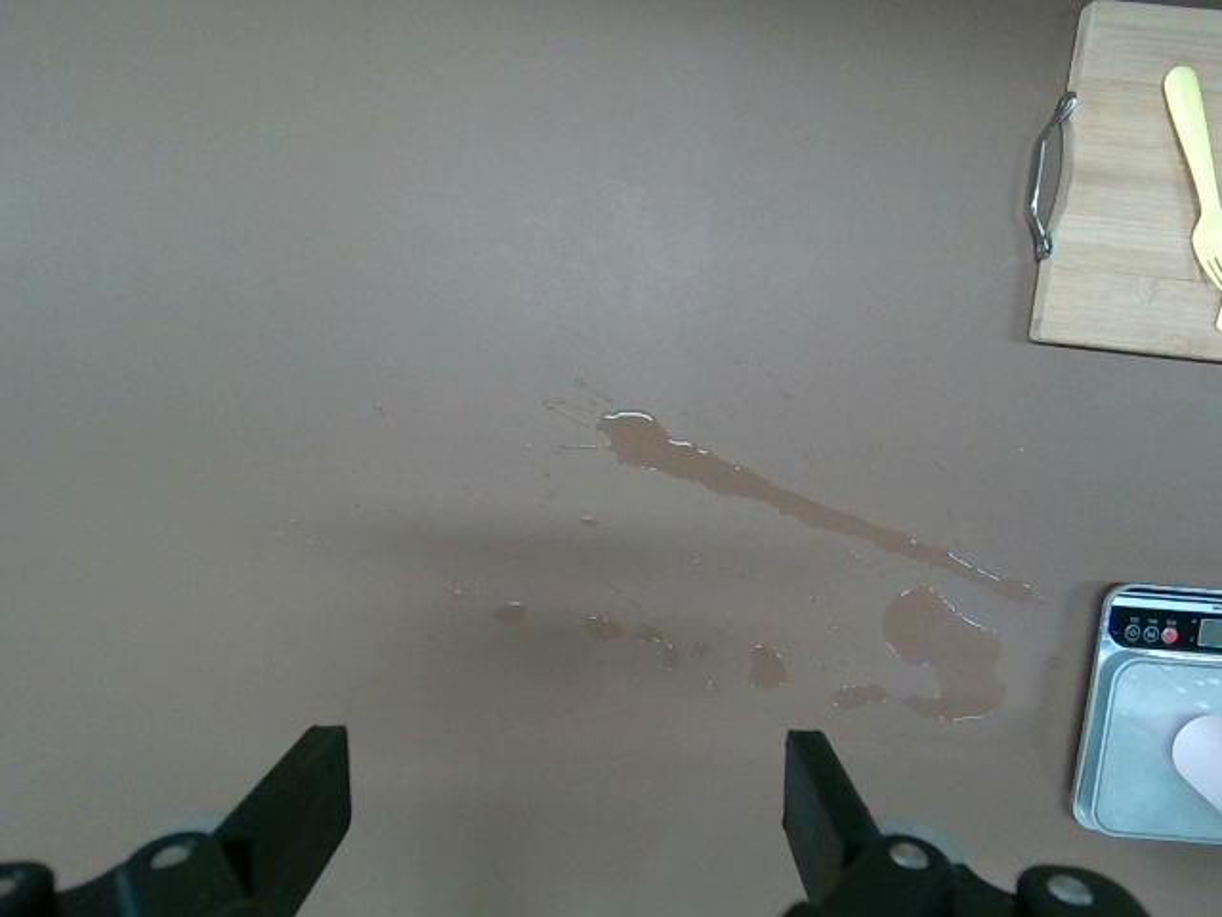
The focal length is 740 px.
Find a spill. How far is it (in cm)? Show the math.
Location: (927, 631)
Endpoints: (913, 663), (997, 637)
Size in the image = √((997 − 913)² + (663 − 637)²) = 88 px
Physical size ≈ 7.0 cm
Depth = focal length × physical size ÷ size in the image = 740 × 7.0 ÷ 88 = 58.9 cm
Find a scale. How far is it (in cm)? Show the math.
Location: (1148, 782)
Endpoints: (1147, 585), (1147, 837)
Size in the image = 837 − 585 = 252 px
Physical size ≈ 19.7 cm
Depth = focal length × physical size ÷ size in the image = 740 × 19.7 ÷ 252 = 57.8 cm
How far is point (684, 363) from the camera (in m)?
0.558
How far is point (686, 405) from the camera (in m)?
0.562
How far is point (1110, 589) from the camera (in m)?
0.582
